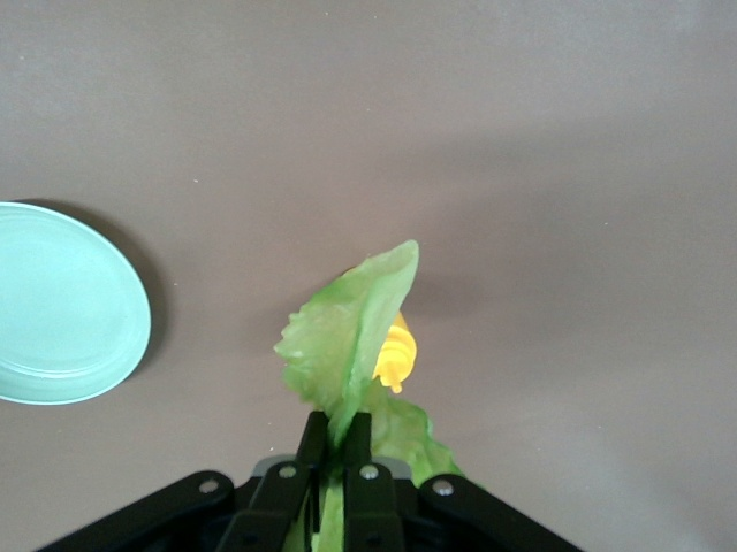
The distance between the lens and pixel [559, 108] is 41.5 centimeters.
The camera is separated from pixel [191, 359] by 46.0 centimeters.
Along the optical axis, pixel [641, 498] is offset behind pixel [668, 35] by 24.8 centimeters.
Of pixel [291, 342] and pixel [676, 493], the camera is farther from pixel [676, 493].
